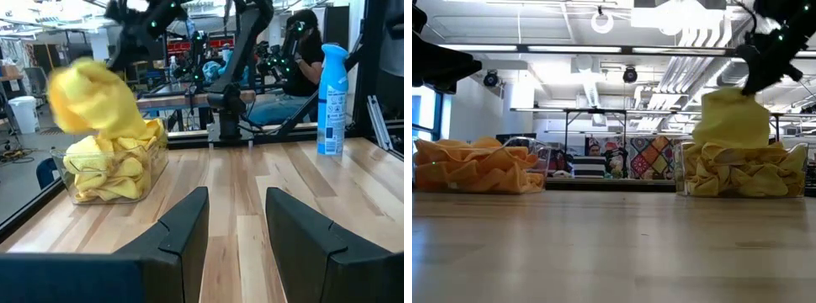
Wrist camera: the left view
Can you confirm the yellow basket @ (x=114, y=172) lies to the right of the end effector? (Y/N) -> N.
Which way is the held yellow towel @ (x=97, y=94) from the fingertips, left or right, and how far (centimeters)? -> 22.0 to the left
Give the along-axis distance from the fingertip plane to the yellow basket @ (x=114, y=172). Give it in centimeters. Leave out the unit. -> 35.5
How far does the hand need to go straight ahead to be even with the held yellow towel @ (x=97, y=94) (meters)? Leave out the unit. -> 0.388
